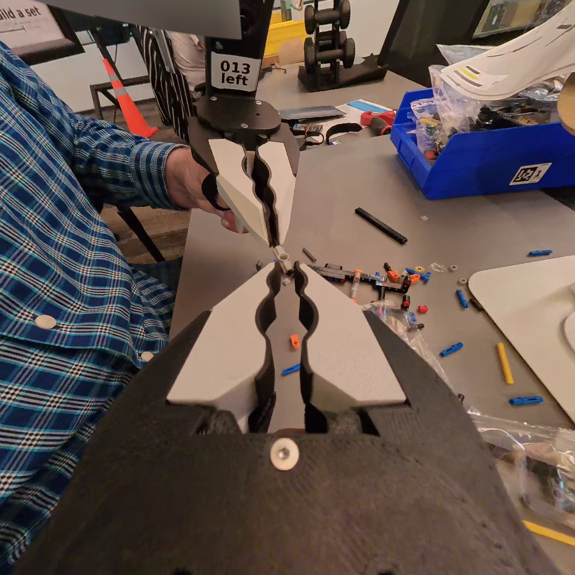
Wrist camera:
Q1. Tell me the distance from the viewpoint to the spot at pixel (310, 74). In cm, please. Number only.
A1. 92.9

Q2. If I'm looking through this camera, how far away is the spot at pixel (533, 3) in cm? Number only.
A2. 332.8

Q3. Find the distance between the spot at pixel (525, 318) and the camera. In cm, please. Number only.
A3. 24.8

